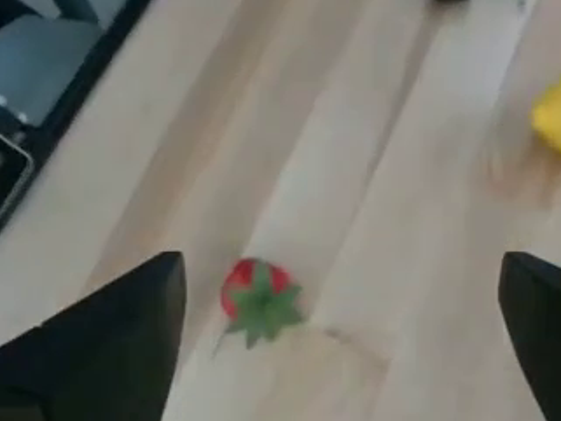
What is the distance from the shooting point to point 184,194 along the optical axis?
31.3cm

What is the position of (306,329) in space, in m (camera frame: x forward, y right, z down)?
(0.270, 0.013, 0.055)

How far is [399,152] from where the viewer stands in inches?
11.49

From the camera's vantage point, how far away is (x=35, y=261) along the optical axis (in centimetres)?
32.0

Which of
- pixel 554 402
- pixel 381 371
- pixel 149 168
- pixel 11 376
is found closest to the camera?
pixel 11 376

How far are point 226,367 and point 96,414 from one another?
0.207 m

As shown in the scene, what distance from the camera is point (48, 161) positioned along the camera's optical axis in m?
0.344

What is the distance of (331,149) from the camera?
0.302 metres

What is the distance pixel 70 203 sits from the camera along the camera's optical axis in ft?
1.079

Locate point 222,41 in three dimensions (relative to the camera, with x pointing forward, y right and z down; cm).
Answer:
(34.8, -3.5, -10.5)

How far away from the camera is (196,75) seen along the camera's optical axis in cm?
34.2

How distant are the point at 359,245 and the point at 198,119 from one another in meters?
0.121

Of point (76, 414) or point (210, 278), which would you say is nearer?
point (76, 414)

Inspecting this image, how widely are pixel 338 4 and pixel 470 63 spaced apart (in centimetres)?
9.0

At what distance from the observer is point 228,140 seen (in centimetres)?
32.0

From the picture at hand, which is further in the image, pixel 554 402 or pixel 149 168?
pixel 149 168

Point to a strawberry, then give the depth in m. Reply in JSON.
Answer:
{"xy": [257, 292], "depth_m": 0.278}

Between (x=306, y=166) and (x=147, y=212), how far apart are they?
90mm
